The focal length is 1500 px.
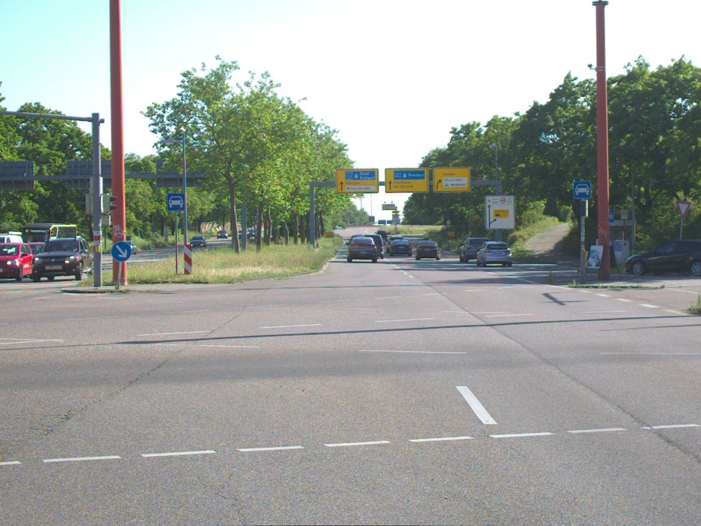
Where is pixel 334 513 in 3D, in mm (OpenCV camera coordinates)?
(-91, 1436, 8685)

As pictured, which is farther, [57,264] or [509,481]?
[57,264]

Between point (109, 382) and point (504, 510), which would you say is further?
point (109, 382)

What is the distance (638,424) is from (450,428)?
1.62 meters

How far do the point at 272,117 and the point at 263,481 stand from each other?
7077cm

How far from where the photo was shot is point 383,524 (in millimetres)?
8216

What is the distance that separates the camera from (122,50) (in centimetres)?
4771

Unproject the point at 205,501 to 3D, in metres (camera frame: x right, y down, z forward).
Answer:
(-0.87, 1.42, 9.03)

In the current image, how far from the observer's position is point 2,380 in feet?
53.1

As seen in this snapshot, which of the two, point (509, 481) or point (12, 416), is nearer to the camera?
point (509, 481)

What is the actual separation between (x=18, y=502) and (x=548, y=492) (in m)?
3.25

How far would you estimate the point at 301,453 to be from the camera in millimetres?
10929

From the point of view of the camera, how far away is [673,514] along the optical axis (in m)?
8.63

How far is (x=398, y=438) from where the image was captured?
11760 millimetres

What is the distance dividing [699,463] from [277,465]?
9.81 ft

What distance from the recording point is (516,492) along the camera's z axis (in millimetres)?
9343

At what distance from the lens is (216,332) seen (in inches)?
958

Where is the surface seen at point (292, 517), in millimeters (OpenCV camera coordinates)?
(-330, 1445, 8578)

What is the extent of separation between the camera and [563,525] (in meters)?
8.26

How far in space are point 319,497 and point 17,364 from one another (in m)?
9.83

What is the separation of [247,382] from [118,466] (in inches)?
219

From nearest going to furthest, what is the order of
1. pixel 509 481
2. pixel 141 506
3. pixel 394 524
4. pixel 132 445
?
pixel 394 524, pixel 141 506, pixel 509 481, pixel 132 445

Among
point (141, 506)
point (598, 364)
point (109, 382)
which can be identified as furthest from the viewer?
point (598, 364)
